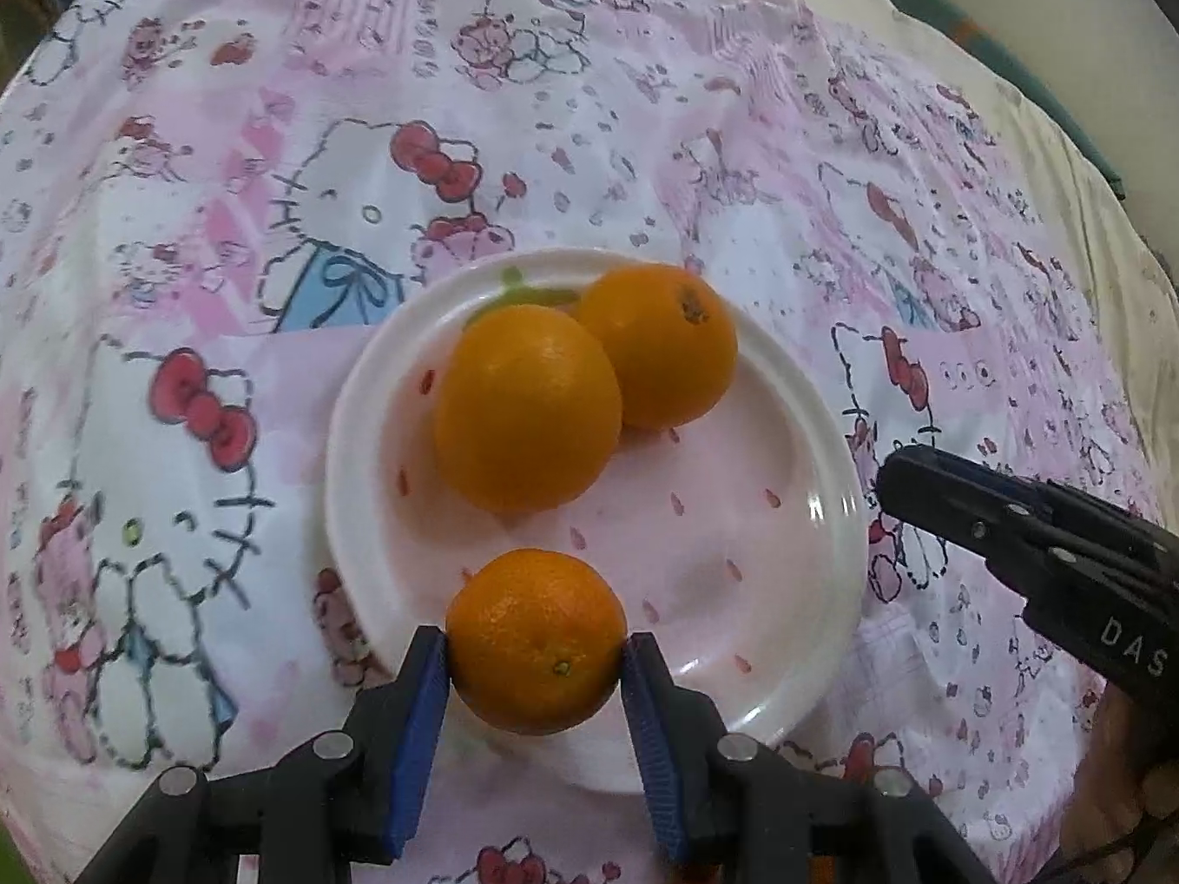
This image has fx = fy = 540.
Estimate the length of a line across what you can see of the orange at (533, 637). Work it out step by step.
Physical span ≈ 4.3 cm
Endpoints: (517, 732), (548, 550)
Apparent span = √((548 − 517)² + (732 − 550)²) = 185 px
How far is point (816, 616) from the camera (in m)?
0.177
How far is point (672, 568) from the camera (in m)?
0.190
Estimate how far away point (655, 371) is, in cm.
16.6
